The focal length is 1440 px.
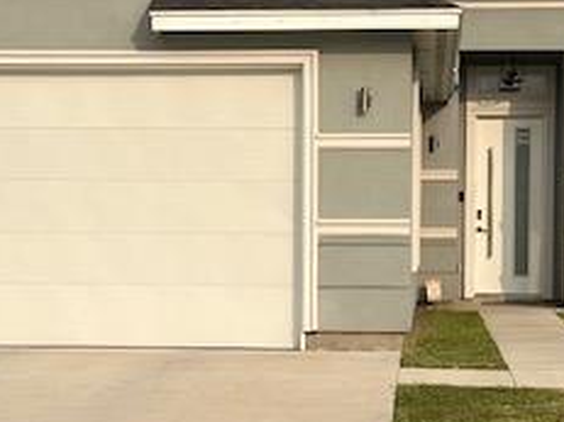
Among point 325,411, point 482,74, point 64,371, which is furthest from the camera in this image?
point 482,74

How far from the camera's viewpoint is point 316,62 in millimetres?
12539

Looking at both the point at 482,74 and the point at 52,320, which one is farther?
the point at 482,74

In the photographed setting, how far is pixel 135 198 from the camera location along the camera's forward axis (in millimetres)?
12766

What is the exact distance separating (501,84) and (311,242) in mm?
6722

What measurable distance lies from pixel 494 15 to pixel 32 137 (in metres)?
7.05

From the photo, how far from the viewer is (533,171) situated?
731 inches

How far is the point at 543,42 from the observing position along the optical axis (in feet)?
57.8

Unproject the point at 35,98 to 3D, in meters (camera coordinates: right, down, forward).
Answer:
(-2.22, -1.01, 12.87)

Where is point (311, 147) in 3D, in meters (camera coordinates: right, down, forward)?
(0.26, -0.56, 12.54)

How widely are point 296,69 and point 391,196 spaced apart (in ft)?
4.58

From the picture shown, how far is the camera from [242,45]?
12.6 meters

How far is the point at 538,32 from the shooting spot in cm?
1762

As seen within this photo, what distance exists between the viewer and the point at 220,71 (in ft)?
41.7

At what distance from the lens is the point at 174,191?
12.8 meters

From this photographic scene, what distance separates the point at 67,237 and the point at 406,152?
3.10 meters

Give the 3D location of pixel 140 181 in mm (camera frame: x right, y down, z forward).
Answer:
(-1260, -263, 12789)

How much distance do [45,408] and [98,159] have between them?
371cm

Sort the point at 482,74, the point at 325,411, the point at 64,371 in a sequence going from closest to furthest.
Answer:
the point at 325,411 < the point at 64,371 < the point at 482,74

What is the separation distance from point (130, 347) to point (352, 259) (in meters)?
2.11

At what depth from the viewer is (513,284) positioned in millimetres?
18708

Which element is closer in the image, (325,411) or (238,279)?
(325,411)
